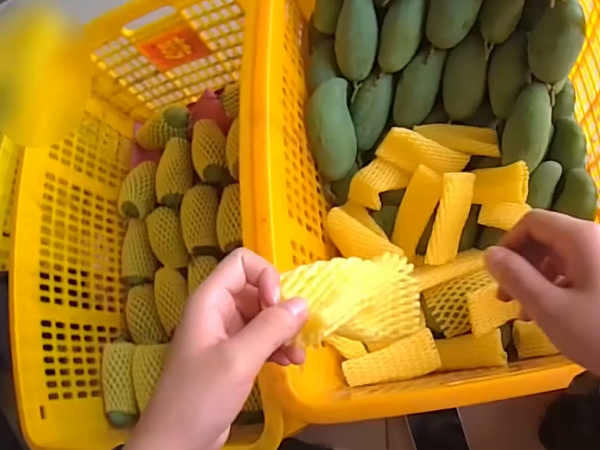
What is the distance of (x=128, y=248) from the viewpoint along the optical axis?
2.654ft

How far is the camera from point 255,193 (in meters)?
0.470

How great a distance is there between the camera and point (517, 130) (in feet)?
1.794

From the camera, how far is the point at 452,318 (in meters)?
0.552

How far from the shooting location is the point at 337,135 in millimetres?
620

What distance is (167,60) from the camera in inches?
30.09

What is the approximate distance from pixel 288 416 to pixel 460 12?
1.603ft

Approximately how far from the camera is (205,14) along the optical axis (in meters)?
0.661

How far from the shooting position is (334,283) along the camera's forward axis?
0.860 ft

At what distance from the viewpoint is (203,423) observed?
0.216 meters

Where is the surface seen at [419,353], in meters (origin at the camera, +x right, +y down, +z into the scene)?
(0.136, 0.150, 0.534)

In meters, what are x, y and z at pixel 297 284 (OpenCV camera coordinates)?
(-0.001, 0.032, 0.261)

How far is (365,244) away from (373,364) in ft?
0.482

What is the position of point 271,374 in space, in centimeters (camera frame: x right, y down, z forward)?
(-3.0, 12.9, 41.4)
